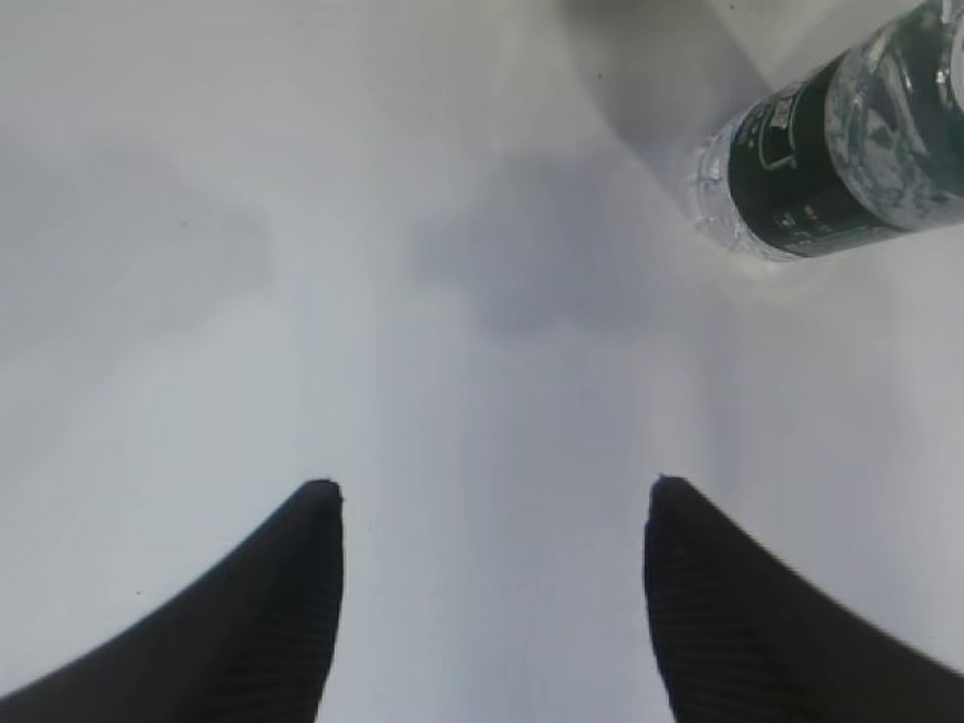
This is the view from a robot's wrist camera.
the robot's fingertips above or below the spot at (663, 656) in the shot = above
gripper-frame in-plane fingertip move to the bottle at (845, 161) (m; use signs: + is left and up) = (-0.091, 0.046)
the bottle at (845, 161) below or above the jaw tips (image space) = above
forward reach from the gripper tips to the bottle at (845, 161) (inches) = 3.8
